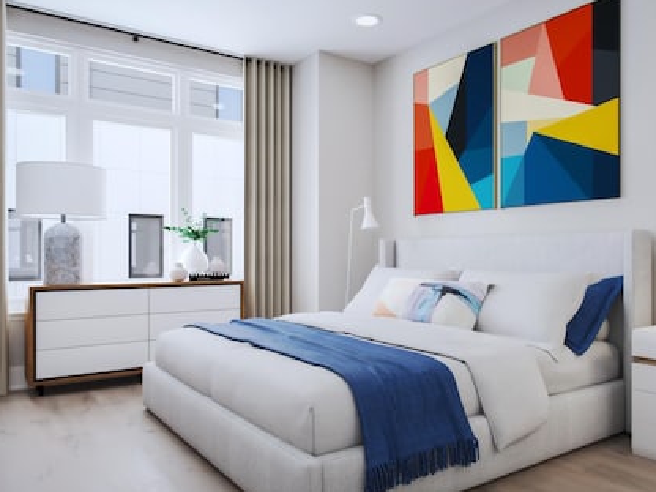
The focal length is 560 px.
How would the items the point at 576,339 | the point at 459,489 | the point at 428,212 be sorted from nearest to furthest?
the point at 459,489, the point at 576,339, the point at 428,212

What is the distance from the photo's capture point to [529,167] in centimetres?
355

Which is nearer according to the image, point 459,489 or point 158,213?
point 459,489

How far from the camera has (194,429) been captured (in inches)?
101

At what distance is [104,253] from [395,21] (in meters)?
2.80

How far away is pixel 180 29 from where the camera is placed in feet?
14.1

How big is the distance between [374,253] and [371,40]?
176cm

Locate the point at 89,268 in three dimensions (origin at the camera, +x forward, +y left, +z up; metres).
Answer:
(4.19, 1.75, -0.17)

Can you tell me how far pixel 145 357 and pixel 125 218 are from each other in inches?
45.3

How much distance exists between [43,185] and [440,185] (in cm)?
274

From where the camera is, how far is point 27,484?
230 cm

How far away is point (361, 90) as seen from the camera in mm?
4898

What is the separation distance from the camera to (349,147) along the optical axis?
4815 millimetres

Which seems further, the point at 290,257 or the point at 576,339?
the point at 290,257

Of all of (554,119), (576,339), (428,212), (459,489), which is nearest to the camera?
(459,489)

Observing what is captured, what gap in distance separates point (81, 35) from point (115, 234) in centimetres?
150

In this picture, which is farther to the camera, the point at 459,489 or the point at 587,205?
the point at 587,205

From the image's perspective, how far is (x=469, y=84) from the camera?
3996 millimetres

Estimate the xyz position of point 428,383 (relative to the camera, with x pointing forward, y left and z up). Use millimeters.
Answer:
(2089, -377, -518)

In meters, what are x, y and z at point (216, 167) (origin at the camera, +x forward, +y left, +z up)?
(4.94, 0.97, 0.68)

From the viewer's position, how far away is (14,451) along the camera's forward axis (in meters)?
2.68

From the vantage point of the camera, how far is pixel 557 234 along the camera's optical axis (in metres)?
3.32

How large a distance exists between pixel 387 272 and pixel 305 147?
1513 millimetres
